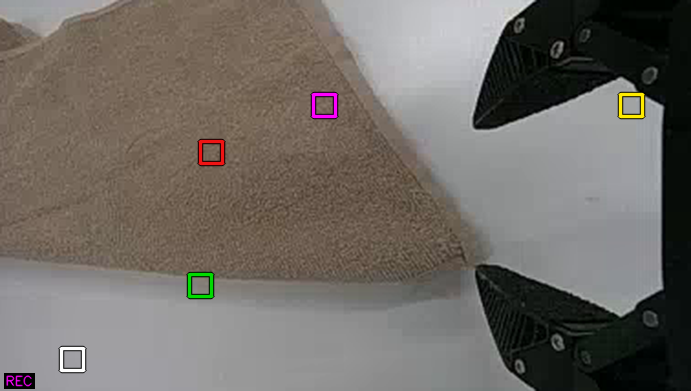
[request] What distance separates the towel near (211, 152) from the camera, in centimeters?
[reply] 26.1
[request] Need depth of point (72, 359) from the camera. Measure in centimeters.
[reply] 23.9
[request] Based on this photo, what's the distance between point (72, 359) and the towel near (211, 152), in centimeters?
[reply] 15.6
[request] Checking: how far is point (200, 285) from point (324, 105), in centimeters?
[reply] 13.9
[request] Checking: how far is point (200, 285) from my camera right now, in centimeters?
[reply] 24.0
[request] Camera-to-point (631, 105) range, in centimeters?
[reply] 22.7
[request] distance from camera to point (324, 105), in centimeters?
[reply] 25.8
